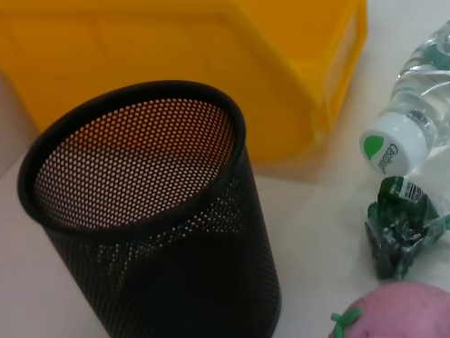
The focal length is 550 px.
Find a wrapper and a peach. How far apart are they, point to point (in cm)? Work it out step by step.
Wrapper: at (404, 226), depth ≈ 25.5 cm
Peach: at (410, 321), depth ≈ 18.6 cm
Offset in the image plane ≈ 2.4 cm
Depth offset = 25.5 - 18.6 = 6.9 cm
Total distance = √(offset in the image plane² + depth offset²) = √(2.4² + 6.9²) = 7.3 cm
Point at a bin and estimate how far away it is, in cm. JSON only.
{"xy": [197, 21], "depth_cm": 27.1}
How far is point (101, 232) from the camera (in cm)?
17.1
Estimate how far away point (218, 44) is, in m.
0.277
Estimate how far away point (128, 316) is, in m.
0.204
